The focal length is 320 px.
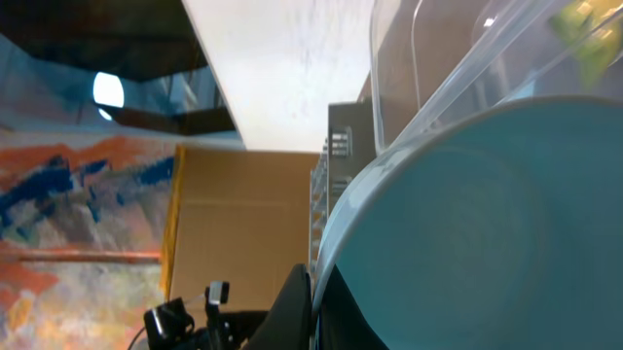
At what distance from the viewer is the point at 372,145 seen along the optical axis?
0.574 metres

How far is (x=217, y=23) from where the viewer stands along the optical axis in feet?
1.884

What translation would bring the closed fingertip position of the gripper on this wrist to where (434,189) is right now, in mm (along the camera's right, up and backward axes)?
(47, 29, -21)

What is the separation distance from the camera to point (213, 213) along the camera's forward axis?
121.8cm

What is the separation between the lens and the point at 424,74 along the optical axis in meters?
0.392

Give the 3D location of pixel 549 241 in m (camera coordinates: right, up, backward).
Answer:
(0.098, -0.028, -0.127)

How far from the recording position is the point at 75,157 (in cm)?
124.4

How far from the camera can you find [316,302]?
7.1 centimetres

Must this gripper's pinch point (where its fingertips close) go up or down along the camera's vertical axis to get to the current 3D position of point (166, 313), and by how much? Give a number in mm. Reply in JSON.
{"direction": "down", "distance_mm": 227}

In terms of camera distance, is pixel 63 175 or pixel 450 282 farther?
pixel 63 175

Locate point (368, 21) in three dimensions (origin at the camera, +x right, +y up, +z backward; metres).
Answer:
(0.106, 0.268, -0.554)

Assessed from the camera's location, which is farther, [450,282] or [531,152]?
[450,282]

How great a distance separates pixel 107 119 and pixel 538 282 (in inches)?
58.68

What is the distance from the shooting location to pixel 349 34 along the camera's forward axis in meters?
0.589

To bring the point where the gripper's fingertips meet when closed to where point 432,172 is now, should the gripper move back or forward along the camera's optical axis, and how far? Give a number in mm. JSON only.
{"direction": "forward", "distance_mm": 18}

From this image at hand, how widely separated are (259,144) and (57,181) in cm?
80.8

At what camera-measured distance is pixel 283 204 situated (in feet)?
4.036

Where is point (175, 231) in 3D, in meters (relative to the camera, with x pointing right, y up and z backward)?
(-0.506, -0.222, -1.201)

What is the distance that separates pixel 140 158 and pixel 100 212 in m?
0.251

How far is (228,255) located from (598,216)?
118.4 centimetres

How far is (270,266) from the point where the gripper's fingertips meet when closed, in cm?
113.9

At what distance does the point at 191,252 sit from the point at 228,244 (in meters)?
0.141

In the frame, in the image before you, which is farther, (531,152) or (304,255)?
(304,255)

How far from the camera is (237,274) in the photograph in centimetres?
117.4

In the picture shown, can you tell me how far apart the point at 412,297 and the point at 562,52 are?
0.542 ft

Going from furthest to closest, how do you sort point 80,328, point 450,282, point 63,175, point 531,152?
point 63,175 → point 80,328 → point 450,282 → point 531,152

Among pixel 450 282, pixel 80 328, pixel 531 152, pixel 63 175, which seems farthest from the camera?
pixel 63 175
